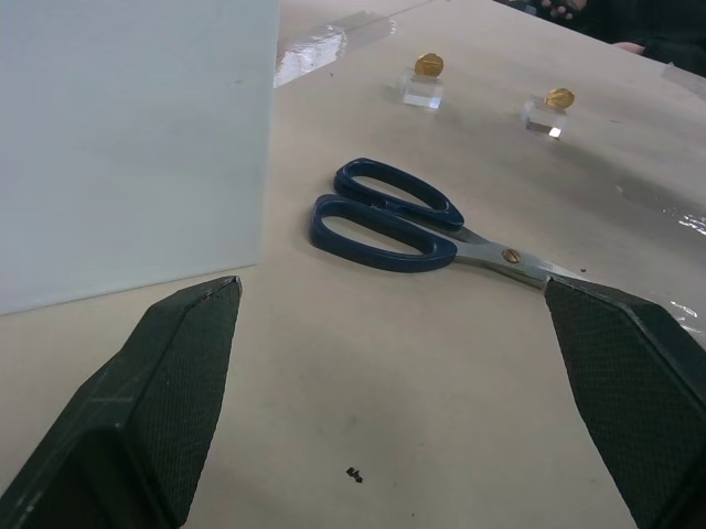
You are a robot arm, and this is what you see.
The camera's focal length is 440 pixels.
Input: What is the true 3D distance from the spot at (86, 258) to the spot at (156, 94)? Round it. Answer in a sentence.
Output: I get 0.07 m.
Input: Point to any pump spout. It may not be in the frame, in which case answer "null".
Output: null
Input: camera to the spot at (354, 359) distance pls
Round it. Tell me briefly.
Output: Estimated at 0.16 m.
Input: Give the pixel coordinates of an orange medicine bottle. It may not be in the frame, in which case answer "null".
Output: null
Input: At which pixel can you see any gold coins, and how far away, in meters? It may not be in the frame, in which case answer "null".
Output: (429, 64), 0.34 m
